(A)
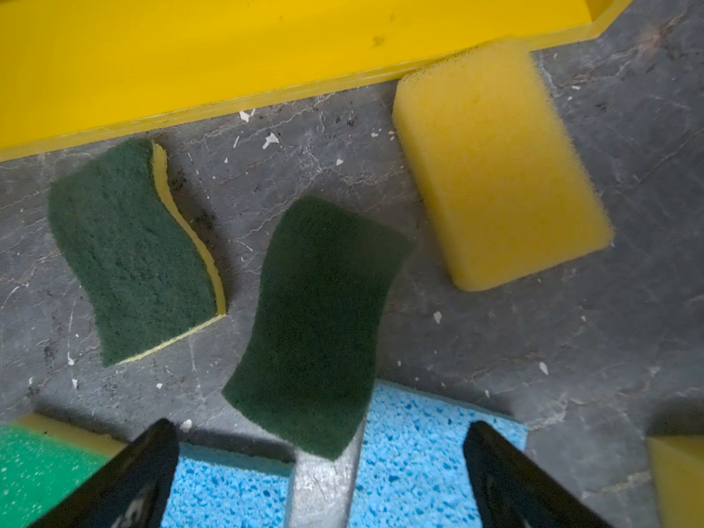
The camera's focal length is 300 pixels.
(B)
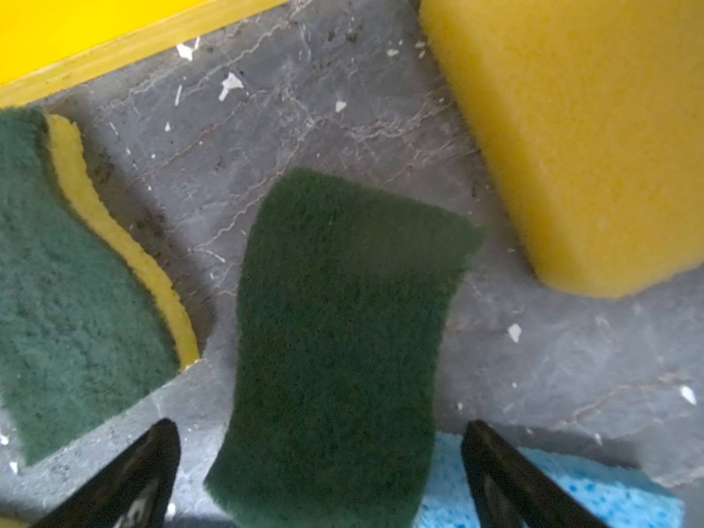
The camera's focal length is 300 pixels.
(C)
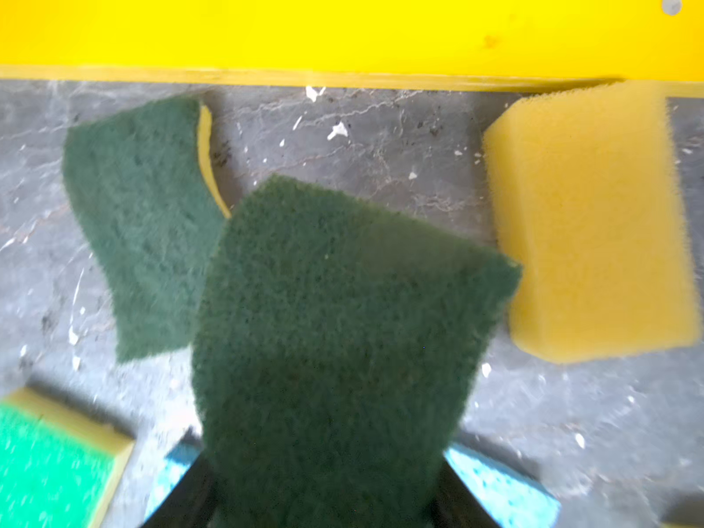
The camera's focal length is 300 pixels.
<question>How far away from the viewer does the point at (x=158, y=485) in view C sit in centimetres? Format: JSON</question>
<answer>{"estimate_cm": 13.5}</answer>
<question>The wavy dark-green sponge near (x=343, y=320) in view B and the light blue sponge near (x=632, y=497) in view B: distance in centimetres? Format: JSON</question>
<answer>{"estimate_cm": 10.4}</answer>
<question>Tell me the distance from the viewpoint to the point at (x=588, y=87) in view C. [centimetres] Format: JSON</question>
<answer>{"estimate_cm": 15.9}</answer>
